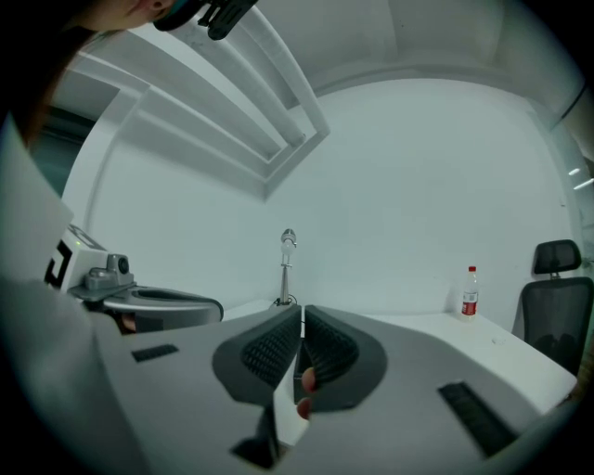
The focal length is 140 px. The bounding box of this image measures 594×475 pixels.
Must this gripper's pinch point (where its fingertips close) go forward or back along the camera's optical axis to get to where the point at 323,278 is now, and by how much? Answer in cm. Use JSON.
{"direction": "forward", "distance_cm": 63.9}

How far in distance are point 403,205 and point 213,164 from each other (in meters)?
1.045

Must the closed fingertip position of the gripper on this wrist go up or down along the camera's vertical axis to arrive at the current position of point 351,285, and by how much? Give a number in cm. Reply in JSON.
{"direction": "down", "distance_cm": 19.7}

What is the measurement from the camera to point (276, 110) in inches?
26.05

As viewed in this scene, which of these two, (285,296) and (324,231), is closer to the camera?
(285,296)

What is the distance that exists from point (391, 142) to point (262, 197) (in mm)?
931

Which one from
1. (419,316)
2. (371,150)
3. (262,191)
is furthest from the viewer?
(262,191)

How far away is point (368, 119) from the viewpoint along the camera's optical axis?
0.719 meters

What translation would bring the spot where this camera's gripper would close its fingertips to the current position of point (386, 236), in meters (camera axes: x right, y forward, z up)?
(0.431, 0.514, 0.054)

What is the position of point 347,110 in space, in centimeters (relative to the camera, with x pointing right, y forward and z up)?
(35.4, 79.6, 92.3)

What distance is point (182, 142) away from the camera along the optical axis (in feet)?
1.695

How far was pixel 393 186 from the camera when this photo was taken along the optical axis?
0.626 m

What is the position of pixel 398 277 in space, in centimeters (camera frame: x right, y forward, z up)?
(46.7, 56.7, -19.6)

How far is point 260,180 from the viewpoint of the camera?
100.9 cm

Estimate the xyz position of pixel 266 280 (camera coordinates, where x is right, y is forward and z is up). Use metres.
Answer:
(-0.224, 0.928, -0.306)

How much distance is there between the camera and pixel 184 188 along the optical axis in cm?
54.7

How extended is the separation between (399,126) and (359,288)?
0.984m

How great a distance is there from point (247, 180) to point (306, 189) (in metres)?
0.418

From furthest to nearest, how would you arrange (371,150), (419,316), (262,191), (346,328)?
(262,191) → (371,150) → (419,316) → (346,328)

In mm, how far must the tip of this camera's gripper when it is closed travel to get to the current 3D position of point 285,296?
616

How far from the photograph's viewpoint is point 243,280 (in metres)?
0.804

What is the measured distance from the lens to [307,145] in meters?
0.917

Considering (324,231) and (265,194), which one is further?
(265,194)

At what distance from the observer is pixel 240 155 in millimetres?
857

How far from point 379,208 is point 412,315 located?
0.552 m

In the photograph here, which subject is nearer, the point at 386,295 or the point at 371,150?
the point at 386,295

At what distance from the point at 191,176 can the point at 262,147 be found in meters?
0.639
